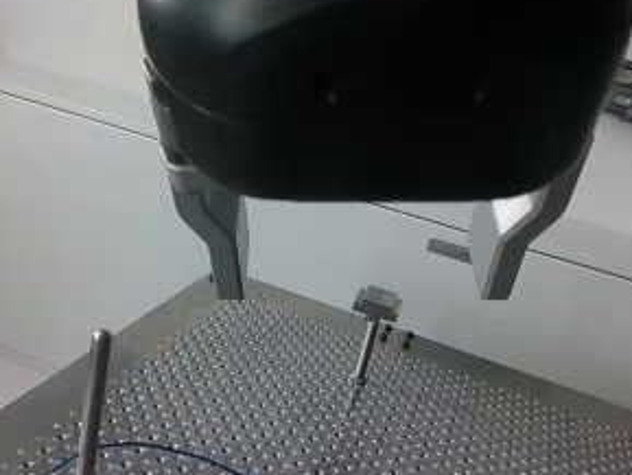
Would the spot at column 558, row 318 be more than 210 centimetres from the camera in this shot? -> no
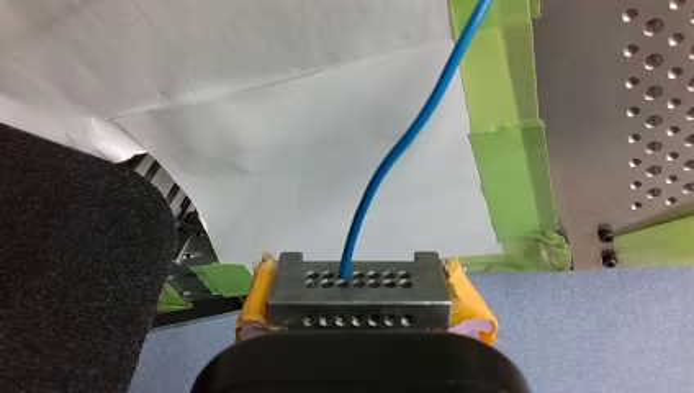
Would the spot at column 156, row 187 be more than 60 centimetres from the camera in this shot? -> no
